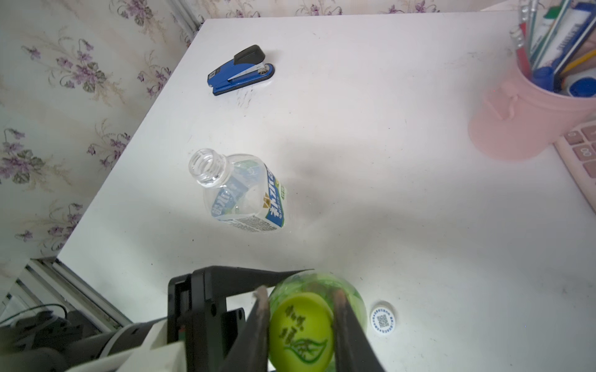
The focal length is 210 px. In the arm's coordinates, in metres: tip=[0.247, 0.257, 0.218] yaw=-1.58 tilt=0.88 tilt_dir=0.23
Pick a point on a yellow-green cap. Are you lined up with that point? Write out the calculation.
Yellow-green cap: pixel (301, 332)
Going straight down, the gripper lands at: (301, 303)
Gap right in the picture: about 0.003 m
Gap up in the picture: about -0.008 m
Picture right, in the arm's axes = (cos(yaw), sin(yaw)) = (cos(-1.58), sin(-1.58)) = (-0.009, -1.000)
Picture up, in the arm's axes = (-sin(yaw), cos(yaw)) = (1.000, -0.009)
Move = gap right * picture right + gap up * picture up = 0.003 * (-0.009, -1.000) + (-0.008) * (1.000, -0.009) = (-0.008, -0.003) m
Goal = tip + move = (0.247, 0.257) + (-0.008, -0.003) = (0.239, 0.254) m
Distance to move = sqrt((-0.008)^2 + (-0.003)^2) = 0.009 m
Lined up (within 0.02 m)? 0.009 < 0.02, so yes
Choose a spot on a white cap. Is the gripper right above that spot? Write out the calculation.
White cap: pixel (382, 321)
Going straight down, the gripper lands at: (301, 303)
Gap right in the picture: about 0.046 m
Gap up in the picture: about -0.038 m
Picture right, in the arm's axes = (cos(yaw), sin(yaw)) = (cos(-1.58), sin(-1.58)) = (-0.009, -1.000)
Picture up, in the arm's axes = (-sin(yaw), cos(yaw)) = (1.000, -0.009)
Move = gap right * picture right + gap up * picture up = 0.046 * (-0.009, -1.000) + (-0.038) * (1.000, -0.009) = (-0.038, -0.046) m
Goal = tip + move = (0.247, 0.257) + (-0.038, -0.046) = (0.209, 0.211) m
Distance to move = sqrt((-0.038)^2 + (-0.046)^2) = 0.060 m
Lined up (within 0.02 m)? 0.060 >= 0.02, so no
